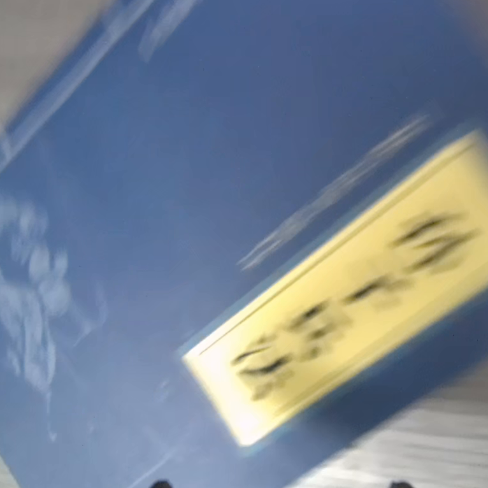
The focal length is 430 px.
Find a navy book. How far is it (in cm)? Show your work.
Pixel: (230, 218)
Endpoints: (99, 16), (367, 432)
Span in pixels = sqrt((367 - 99)**2 + (432 - 16)**2) = 495 px
Actual span ~ 12.2 cm
Distance from the camera = focal length * actual span / span in pixels = 430 * 12.2 / 495 = 10.6 cm
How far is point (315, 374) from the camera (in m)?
0.109
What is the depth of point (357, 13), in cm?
9.9
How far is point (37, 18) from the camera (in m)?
0.131
